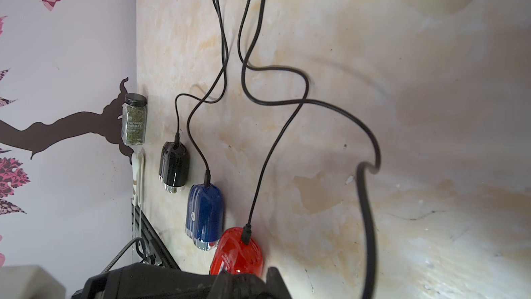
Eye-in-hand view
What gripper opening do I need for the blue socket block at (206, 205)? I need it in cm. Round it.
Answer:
5cm
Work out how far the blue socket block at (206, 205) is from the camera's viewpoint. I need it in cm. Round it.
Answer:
26cm
